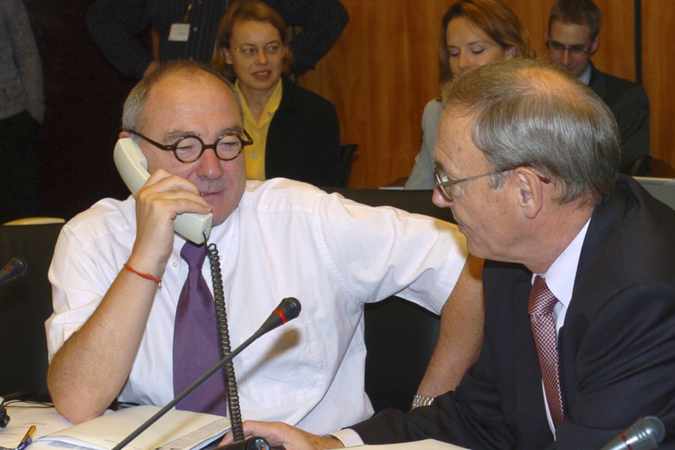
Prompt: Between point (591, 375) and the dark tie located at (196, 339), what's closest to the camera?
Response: Point (591, 375).

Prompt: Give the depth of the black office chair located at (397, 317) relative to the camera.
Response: 7 feet.

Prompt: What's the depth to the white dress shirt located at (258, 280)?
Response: 6 feet.

